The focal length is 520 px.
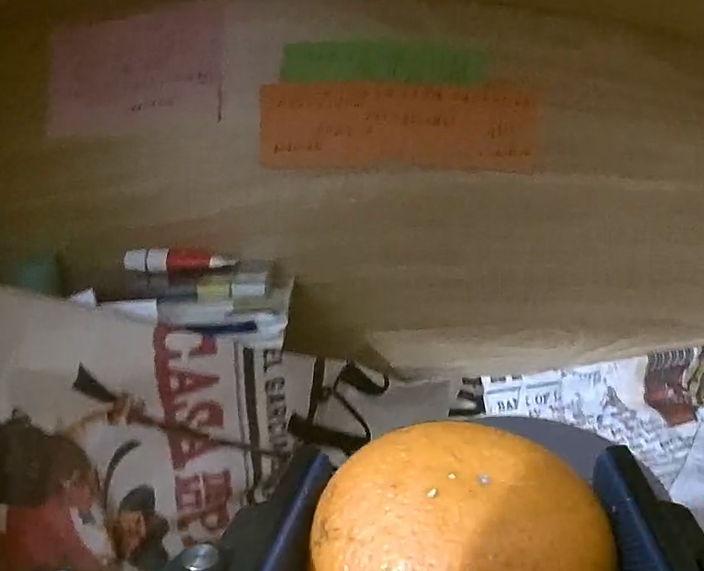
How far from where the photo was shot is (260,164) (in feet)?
1.211

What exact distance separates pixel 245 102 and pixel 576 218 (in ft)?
0.898

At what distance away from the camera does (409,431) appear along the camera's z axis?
10.3 centimetres

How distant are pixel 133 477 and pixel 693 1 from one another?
42.0 cm

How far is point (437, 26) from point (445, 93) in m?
0.051

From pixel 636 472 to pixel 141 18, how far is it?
1.296 feet

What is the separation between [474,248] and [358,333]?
0.381 feet

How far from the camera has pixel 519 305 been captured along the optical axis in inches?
16.55

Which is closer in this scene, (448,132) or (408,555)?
(408,555)

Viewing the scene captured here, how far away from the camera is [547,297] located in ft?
1.373

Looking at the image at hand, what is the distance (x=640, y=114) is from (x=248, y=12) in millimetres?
313

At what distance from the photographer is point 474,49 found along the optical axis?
0.341 m

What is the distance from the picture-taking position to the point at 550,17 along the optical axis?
1.081 feet

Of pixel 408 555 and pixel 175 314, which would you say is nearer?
pixel 408 555

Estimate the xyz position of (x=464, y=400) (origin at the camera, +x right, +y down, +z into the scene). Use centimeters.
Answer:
(9.2, 9.6, 41.8)

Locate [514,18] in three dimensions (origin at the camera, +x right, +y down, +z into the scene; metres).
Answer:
(0.109, -0.199, 0.331)

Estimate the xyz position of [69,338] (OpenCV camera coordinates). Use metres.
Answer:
(-0.164, 0.026, 0.264)

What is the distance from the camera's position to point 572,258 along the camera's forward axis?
1.331ft

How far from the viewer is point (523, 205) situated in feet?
1.272

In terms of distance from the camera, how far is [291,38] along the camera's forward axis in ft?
1.100

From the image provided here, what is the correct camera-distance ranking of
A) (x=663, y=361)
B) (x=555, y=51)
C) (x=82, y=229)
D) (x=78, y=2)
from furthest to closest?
(x=663, y=361), (x=82, y=229), (x=555, y=51), (x=78, y=2)

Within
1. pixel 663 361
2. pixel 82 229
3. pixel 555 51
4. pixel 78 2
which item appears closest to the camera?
pixel 78 2

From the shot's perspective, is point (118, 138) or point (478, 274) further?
point (478, 274)
